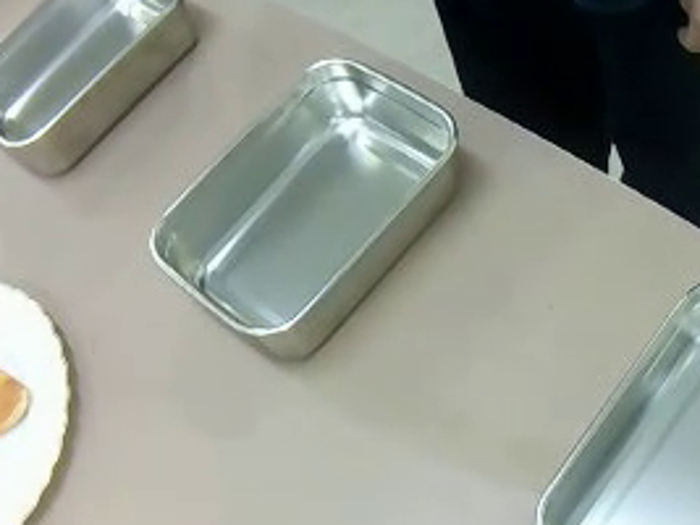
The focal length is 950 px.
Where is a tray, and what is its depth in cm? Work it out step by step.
Location: (297, 221)
Endpoints: (215, 312), (411, 89)
Size in the image = √((411 - 215)² + (312 - 89)²) = 297 px
Real size ≈ 18.9 cm
Depth = focal length × real size / size in the image = 950 × 18.9 / 297 = 60.5 cm
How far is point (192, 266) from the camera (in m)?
0.602
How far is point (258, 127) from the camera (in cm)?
59.2
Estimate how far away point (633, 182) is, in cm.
107.9
